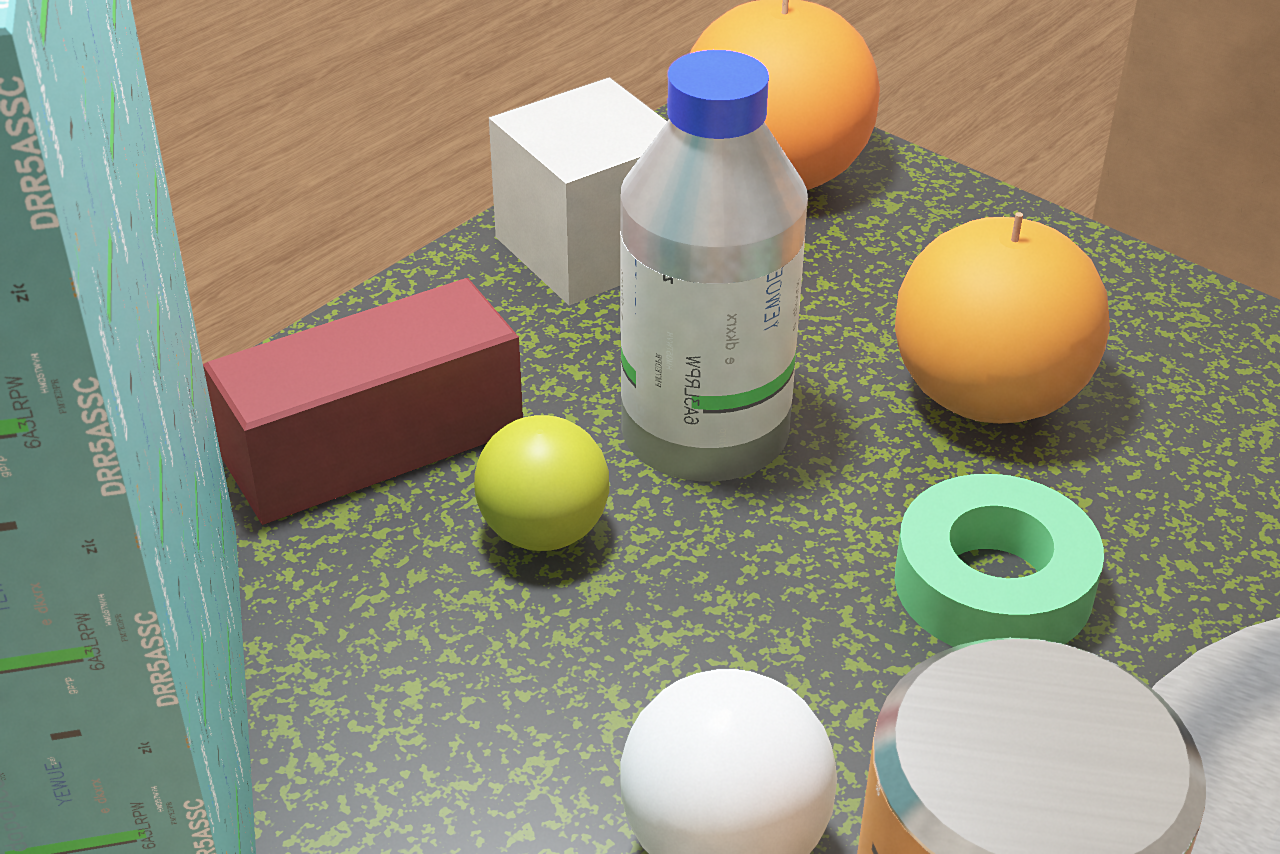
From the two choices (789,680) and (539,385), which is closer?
(789,680)

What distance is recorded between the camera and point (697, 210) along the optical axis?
0.532 metres

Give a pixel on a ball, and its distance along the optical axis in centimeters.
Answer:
(541, 483), 54.2 centimeters

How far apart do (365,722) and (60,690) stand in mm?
185

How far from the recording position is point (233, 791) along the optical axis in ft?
1.438

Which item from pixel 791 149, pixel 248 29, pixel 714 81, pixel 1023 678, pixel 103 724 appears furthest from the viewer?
pixel 248 29

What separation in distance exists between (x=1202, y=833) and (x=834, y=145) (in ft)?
1.034

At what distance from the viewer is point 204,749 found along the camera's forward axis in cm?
38.3

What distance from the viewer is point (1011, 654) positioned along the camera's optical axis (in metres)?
0.374

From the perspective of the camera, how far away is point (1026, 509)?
21.98 inches

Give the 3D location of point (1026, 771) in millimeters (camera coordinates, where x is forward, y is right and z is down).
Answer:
(351, 76, 68)

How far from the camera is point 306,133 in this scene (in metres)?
2.485

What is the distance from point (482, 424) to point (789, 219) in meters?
0.131

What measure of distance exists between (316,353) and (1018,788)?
1.005ft

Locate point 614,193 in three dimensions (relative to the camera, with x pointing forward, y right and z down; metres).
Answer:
(0.651, -0.009, -0.085)

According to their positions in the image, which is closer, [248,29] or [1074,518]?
[1074,518]

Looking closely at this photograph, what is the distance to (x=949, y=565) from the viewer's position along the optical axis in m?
0.539

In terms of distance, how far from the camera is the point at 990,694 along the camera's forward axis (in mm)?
366
